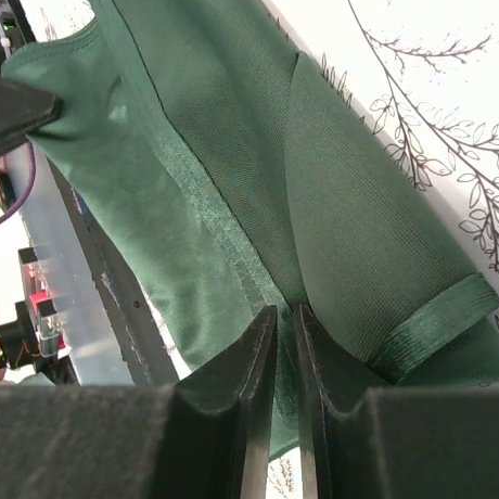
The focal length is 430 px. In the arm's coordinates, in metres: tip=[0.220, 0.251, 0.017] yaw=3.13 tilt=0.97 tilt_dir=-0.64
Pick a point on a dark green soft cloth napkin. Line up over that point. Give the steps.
Dark green soft cloth napkin: at (244, 193)
Where the gripper would land: (286, 315)
Gap right in the image: about -0.024 m
Gap up in the image: about 0.040 m
Image right, in the arm's axes = (cos(yaw), sin(yaw)) = (cos(3.13), sin(3.13)) = (-1.000, 0.012)
Image up, in the arm's axes = (-sin(yaw), cos(yaw)) = (-0.012, -1.000)
Move = gap right * image right + gap up * image up = -0.024 * (-1.000, 0.012) + 0.040 * (-0.012, -1.000) = (0.024, -0.040) m
Target = tip + move = (0.220, 0.251) + (0.024, -0.040) = (0.244, 0.211) m
Length of the move = sqrt(0.024^2 + (-0.040)^2) = 0.047 m
Lined up before the move (within 0.02 m)? 0.047 >= 0.02, so no
